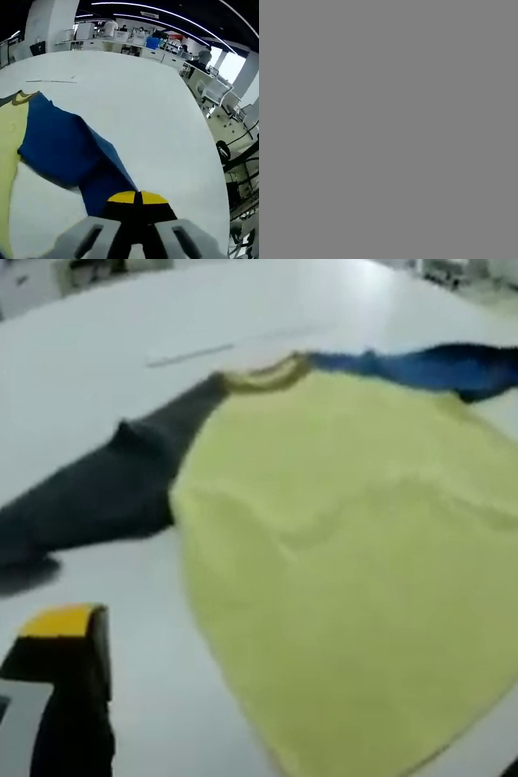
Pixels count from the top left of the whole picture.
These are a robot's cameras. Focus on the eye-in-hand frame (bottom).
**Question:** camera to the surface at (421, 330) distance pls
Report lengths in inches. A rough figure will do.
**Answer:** 20 in

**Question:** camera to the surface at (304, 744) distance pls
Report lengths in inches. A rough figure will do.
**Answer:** 7 in

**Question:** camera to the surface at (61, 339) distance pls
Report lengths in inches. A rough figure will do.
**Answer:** 23 in

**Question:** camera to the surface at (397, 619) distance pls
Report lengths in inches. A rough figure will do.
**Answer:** 9 in

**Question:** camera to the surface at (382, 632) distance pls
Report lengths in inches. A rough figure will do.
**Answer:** 9 in

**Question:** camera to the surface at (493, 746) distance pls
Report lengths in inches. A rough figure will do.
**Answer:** 6 in

